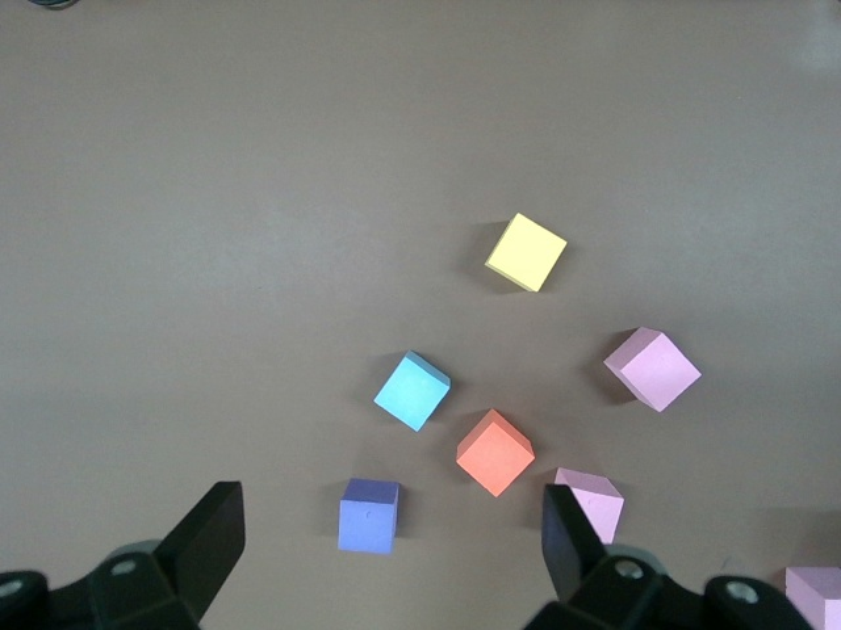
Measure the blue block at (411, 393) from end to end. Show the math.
Physical size ≈ 6.9 cm
Edge pixels: (395, 417), (431, 365)
Size in the image = √((431 − 395)² + (417 − 365)²) = 63 px
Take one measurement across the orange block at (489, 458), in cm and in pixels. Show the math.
Physical size ≈ 7.1 cm
Edge pixels: (473, 477), (516, 429)
Size in the image = √((516 − 473)² + (477 − 429)²) = 64 px
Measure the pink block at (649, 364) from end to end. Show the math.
Physical size ≈ 8.1 cm
Edge pixels: (626, 340), (678, 395)
Size in the image = √((678 − 626)² + (395 − 340)²) = 76 px
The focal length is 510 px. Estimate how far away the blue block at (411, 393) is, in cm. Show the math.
Depth = focal length × physical size / size in the image = 510 × 6.9 / 63 = 55.9 cm
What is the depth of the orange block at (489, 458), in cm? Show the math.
Depth = focal length × physical size / size in the image = 510 × 7.1 / 64 = 56.6 cm
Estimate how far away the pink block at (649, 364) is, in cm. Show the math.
Depth = focal length × physical size / size in the image = 510 × 8.1 / 76 = 54.4 cm
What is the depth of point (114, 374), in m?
0.628
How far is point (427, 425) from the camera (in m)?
0.615
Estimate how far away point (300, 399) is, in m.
0.620
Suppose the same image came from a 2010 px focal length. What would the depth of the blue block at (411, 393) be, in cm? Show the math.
Depth = focal length × physical size / size in the image = 2010 × 6.9 / 63 = 220.1 cm
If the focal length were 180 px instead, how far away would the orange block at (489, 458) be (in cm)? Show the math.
Depth = focal length × physical size / size in the image = 180 × 7.1 / 64 = 20.0 cm
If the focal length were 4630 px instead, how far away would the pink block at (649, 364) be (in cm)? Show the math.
Depth = focal length × physical size / size in the image = 4630 × 8.1 / 76 = 493.5 cm
